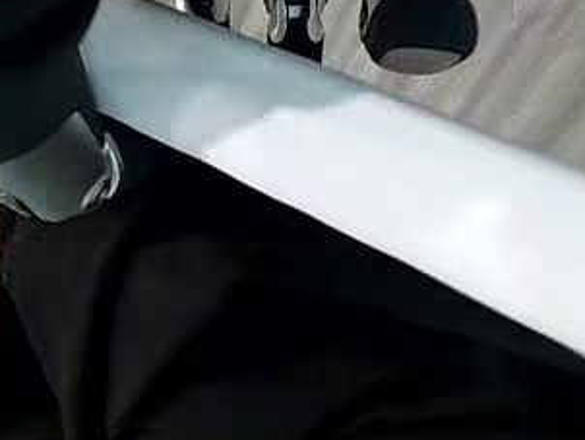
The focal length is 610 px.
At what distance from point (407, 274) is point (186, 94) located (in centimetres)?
5.0

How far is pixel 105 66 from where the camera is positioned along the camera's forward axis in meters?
0.099

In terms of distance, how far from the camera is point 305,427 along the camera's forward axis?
11.6 centimetres

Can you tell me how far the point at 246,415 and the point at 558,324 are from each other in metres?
0.059

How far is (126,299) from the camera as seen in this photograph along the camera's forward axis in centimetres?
11.7

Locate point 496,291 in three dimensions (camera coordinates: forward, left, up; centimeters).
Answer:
(8.7, -2.8, -1.0)

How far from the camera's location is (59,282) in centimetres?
12.0

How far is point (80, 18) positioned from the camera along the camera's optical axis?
65 mm

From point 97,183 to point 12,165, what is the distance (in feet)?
0.059

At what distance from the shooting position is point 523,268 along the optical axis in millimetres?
86

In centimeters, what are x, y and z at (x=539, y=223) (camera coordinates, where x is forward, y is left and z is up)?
(8.5, -3.2, 0.0)

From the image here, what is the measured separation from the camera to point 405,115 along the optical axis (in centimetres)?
9.0

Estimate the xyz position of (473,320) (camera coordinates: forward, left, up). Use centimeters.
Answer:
(11.5, -3.2, -1.8)

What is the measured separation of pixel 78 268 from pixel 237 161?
4.4cm

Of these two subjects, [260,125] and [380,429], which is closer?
[260,125]

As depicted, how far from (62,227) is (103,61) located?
0.038 m

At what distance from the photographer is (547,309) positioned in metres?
0.086

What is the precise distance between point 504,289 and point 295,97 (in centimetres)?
4.0

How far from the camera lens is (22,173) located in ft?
0.252
